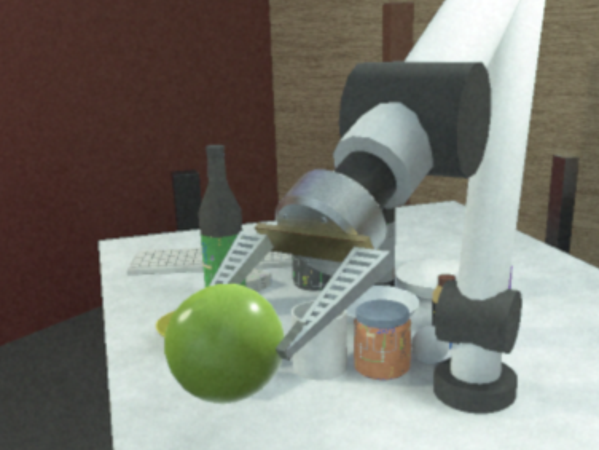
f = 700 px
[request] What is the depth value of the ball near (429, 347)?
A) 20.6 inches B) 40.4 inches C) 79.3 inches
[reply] B) 40.4 inches
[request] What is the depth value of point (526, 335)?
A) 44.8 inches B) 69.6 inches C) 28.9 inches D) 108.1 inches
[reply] A) 44.8 inches
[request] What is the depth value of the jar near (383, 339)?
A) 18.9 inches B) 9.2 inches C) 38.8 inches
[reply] C) 38.8 inches
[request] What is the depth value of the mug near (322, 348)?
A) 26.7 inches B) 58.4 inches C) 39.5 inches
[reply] C) 39.5 inches
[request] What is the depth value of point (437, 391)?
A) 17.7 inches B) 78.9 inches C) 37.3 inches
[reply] C) 37.3 inches
